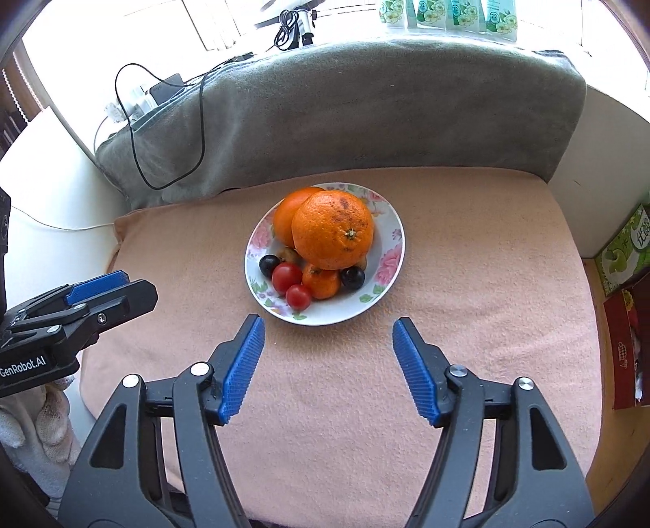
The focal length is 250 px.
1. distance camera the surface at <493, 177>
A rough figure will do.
From where the picture was taken, the surface at <493, 177> is about 0.28 m away.
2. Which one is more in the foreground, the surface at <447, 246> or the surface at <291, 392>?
Comparing how far the surface at <447, 246> and the surface at <291, 392> are from the camera, the nearer is the surface at <291, 392>.
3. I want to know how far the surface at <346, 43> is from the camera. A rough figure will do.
The camera is separated from the surface at <346, 43> by 0.19 m.
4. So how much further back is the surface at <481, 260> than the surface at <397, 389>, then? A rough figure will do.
The extra depth of the surface at <481, 260> over the surface at <397, 389> is 0.04 m.
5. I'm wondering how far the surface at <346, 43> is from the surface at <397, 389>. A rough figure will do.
In the real scene, the surface at <397, 389> and the surface at <346, 43> are separated by 0.34 m, point to point.
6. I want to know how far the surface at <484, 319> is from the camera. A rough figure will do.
In camera coordinates, the surface at <484, 319> has a depth of 0.21 m.
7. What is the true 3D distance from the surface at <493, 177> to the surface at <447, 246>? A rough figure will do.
The surface at <493, 177> and the surface at <447, 246> are 0.14 m apart.
